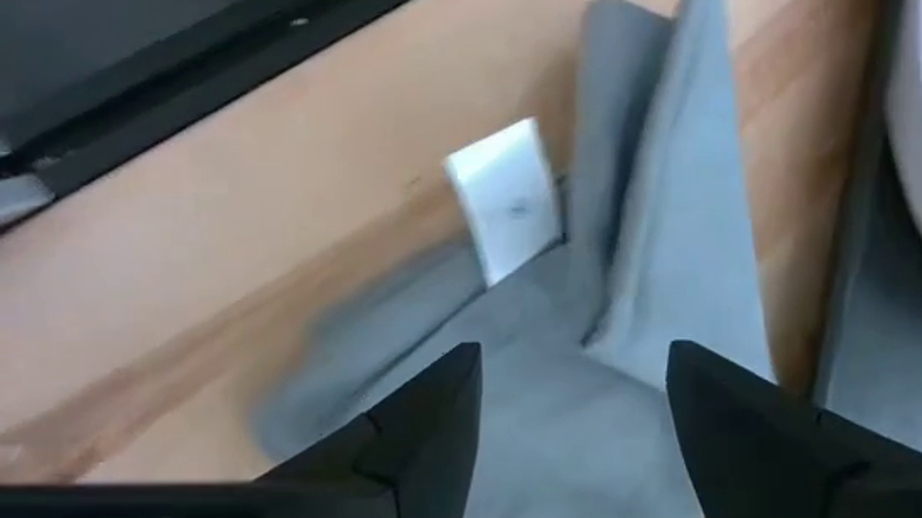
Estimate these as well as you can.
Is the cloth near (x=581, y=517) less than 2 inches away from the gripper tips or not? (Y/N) N
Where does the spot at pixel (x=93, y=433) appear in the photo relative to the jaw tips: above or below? below
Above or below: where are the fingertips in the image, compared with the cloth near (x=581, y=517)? above
